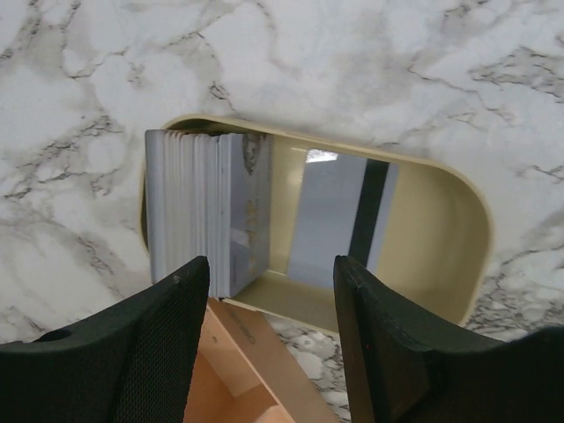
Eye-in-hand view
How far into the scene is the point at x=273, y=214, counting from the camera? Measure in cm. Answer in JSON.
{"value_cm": 24.6}
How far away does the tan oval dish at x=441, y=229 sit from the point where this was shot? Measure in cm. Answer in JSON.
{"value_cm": 21.8}
